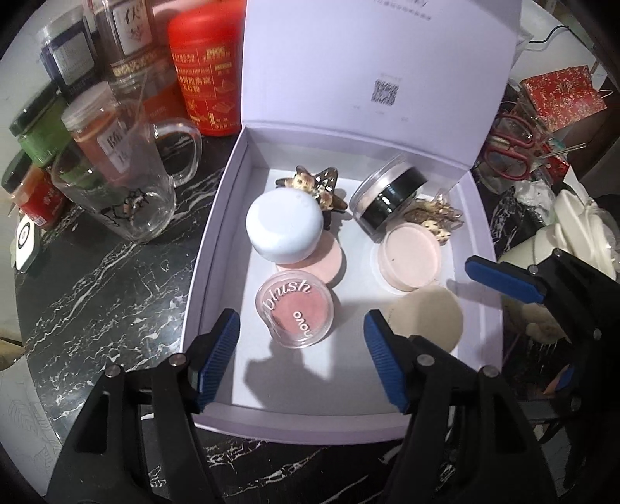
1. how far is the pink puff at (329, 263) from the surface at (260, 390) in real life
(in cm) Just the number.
9.8
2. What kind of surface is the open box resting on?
It is resting on a dark, marble-patterned surface with white veins.
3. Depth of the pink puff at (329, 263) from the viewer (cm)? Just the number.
15.8
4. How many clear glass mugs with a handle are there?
There is one clear glass mug with a handle.
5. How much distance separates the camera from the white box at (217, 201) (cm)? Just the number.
13.6
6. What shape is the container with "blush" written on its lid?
Round, like a disc
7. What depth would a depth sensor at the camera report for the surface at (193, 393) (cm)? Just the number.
6.2
